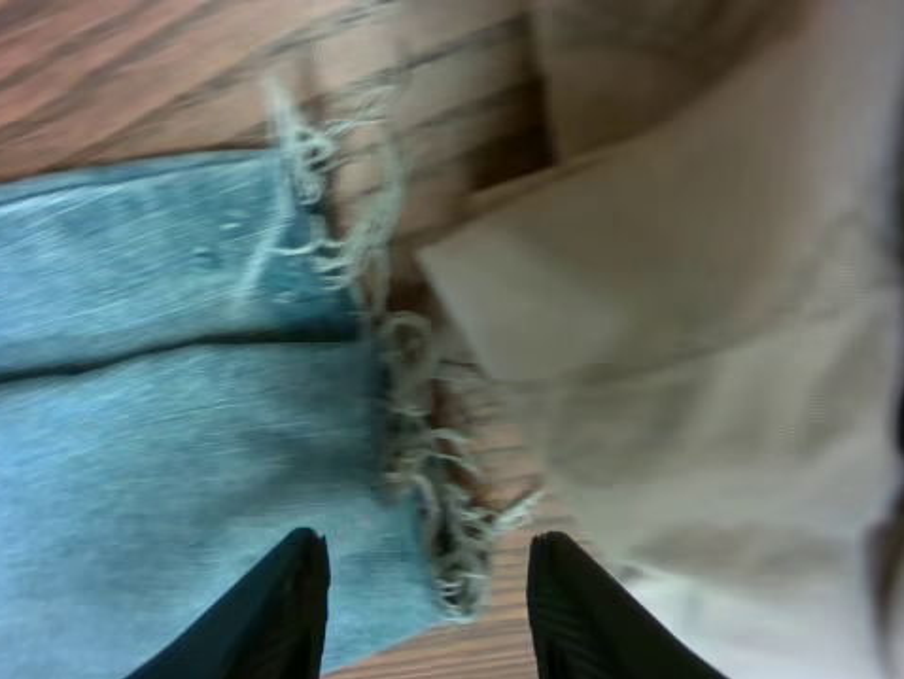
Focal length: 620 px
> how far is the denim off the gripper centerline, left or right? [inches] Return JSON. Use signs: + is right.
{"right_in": -3.2}
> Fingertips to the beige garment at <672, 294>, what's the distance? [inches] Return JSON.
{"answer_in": 2.1}
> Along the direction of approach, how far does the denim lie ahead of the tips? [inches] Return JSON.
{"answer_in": 2.4}
